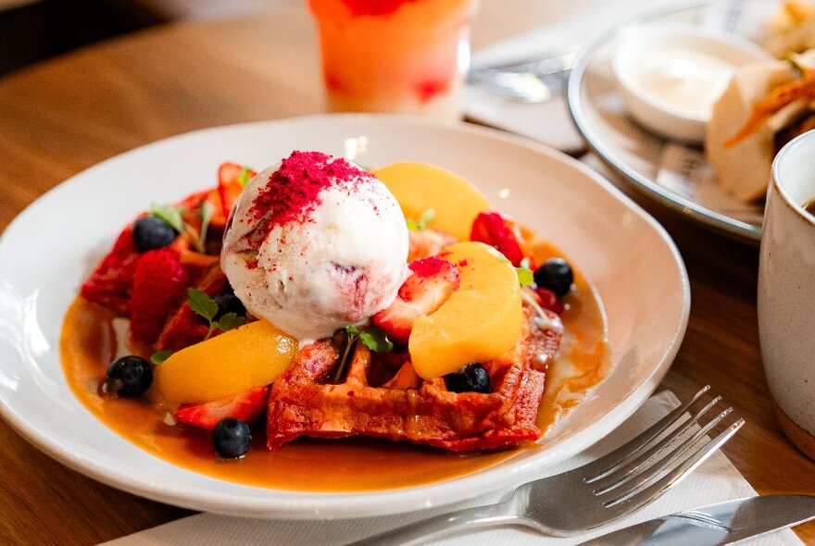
From the camera, how far is the peach slice at (x=226, y=365)? In centimetres, please. A rough figure will do.
It's roughly 43 centimetres from the lens.
From the camera, how far is the sliced strawberry at (x=224, y=409)? In centimetres, please. A rough figure will do.
It's roughly 42 centimetres from the lens.
From the camera, how far is the waffle at (x=411, y=396)? In centimetres, please. A rough figure will do.
It's roughly 41 centimetres from the lens.
